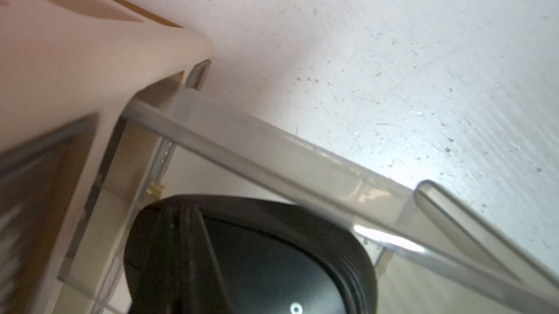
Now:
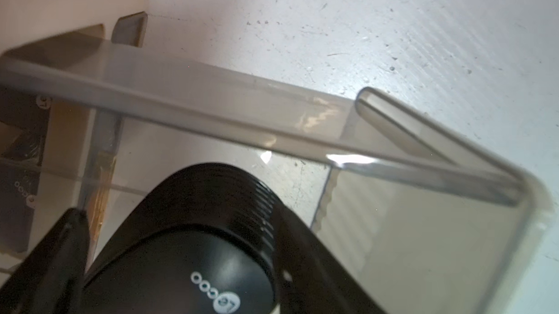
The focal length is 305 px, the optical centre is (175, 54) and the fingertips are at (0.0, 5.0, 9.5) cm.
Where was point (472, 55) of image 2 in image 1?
[542, 152]
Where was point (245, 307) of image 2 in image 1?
out of view
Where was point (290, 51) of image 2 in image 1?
[338, 113]
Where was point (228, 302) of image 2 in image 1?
out of view
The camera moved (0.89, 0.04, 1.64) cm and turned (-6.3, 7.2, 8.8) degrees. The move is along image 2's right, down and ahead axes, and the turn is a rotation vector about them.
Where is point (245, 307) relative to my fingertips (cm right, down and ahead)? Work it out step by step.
Same point in image 1: out of view, so can't triangulate
Depth by eye ≈ 10.5 cm
Right of the camera ≈ 2.4 cm
Down from the camera ≈ 8.2 cm
Offset = (right, down, depth) - fingertips = (2.4, 8.2, 10.5) - (0.0, 5.0, 9.5) = (2.4, 3.2, 1.0) cm
Between the fingers? no
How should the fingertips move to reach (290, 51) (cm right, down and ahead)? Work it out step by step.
Same point in image 1: (338, 113)
Lens distortion: small
With the camera's turn undone = (338, 113) rotated by (6.3, -7.2, -8.8) degrees = (294, 56)
Parallax in y = 56 - 51 = 5 px, too small to triangulate
Depth by eye ≈ 20.2 cm
Right of the camera = (x - centre x) · depth / focal length = (290 - 175) · 20.2 / 305 = 7.6 cm
Down from the camera = (y - centre y) · depth / focal length = (51 - 54) · 20.2 / 305 = -0.2 cm
Offset = (right, down, depth) - fingertips = (7.6, -0.2, 20.2) - (0.0, 5.0, 9.5) = (7.6, -5.2, 10.7) cm
Between the fingers? no
